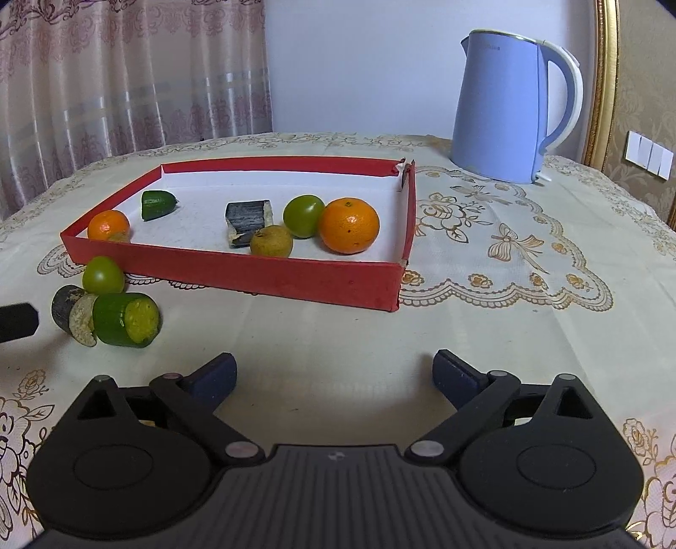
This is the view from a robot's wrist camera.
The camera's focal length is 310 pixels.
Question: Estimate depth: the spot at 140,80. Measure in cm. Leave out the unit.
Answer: 72.6

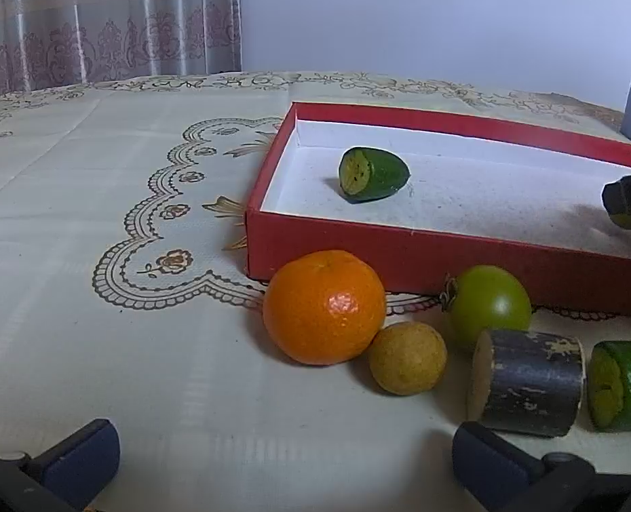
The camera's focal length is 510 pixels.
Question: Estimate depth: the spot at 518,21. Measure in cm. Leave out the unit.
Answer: 100.1

